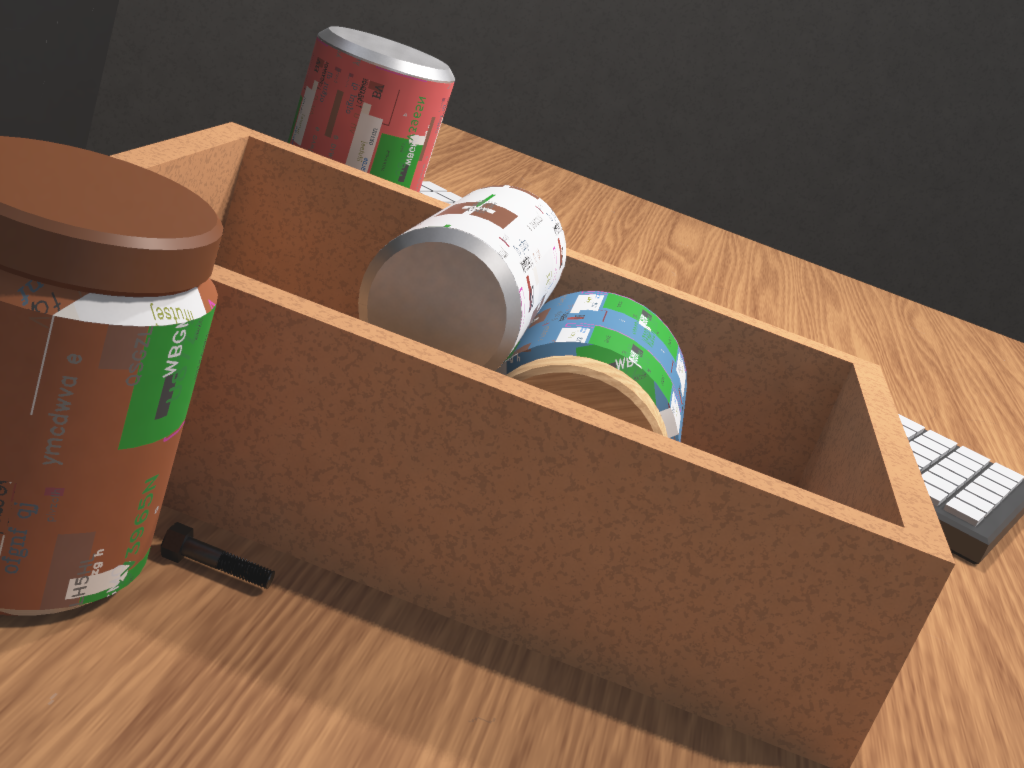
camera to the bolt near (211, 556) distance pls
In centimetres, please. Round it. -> 37
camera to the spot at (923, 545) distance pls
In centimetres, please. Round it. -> 37
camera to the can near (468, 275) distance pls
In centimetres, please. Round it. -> 40
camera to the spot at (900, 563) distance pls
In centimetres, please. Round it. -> 37
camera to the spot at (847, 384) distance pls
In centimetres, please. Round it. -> 54
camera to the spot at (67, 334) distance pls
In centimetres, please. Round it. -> 29
